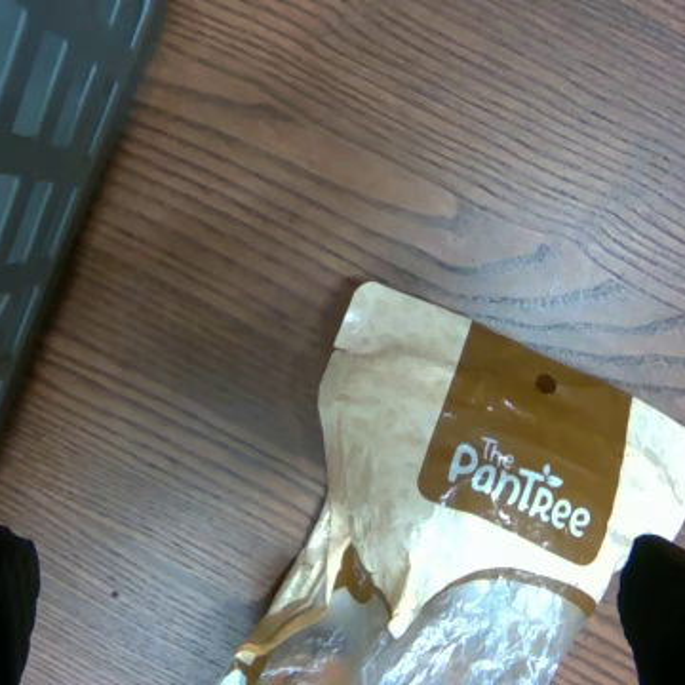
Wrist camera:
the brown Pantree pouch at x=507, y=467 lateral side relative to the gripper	right
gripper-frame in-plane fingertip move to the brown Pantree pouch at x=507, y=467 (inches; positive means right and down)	(2.5, 2.3)
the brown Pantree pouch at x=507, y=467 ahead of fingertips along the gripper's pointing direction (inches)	3.9
